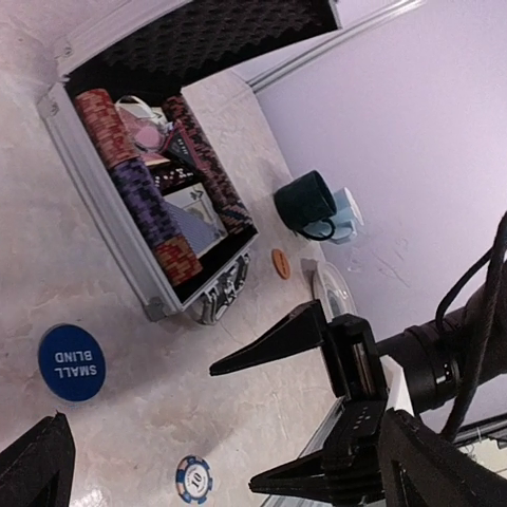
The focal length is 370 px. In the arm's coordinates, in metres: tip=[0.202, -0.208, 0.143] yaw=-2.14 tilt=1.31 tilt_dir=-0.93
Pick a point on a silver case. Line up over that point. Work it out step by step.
Silver case: pixel (97, 190)
Spot straight below the gripper: (15, 450)
Error right in the picture ≈ 0.004 m
Error up in the picture ≈ 0.188 m
Picture right, in the arm's axes = (cos(yaw), sin(yaw)) = (cos(-2.14), sin(-2.14)) = (-0.539, -0.842)
Picture up, in the arm's axes = (-sin(yaw), cos(yaw)) = (0.842, -0.539)
Move = error right × picture right + error up × picture up = 0.004 × (-0.539, -0.842) + 0.188 × (0.842, -0.539) = (0.156, -0.105) m
New position = tip + move = (0.202, -0.208) + (0.156, -0.105) = (0.358, -0.313) m
Distance to move = √(0.156² + (-0.105)²) = 0.188 m
Already lined up (within 0.02 m)? 0.188 ≥ 0.02, so no
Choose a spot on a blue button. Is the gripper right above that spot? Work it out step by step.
Blue button: pixel (73, 361)
Spot straight below the gripper: (15, 450)
Error right in the picture ≈ 0.026 m
Error up in the picture ≈ 0.063 m
Picture right, in the arm's axes = (cos(yaw), sin(yaw)) = (cos(-2.14), sin(-2.14)) = (-0.539, -0.842)
Picture up, in the arm's axes = (-sin(yaw), cos(yaw)) = (0.842, -0.539)
Move = error right × picture right + error up × picture up = 0.026 × (-0.539, -0.842) + 0.063 × (0.842, -0.539) = (0.039, -0.056) m
New position = tip + move = (0.202, -0.208) + (0.039, -0.056) = (0.241, -0.264) m
Distance to move = √(0.039² + (-0.056)²) = 0.068 m
Lined up (within 0.02 m)? 0.068 ≥ 0.02, so no
